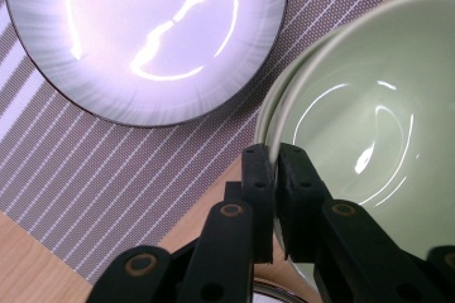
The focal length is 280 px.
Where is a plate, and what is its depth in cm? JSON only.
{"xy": [148, 59], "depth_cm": 20.0}
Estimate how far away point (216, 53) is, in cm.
19.5
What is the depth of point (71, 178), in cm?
22.5
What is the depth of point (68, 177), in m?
0.23
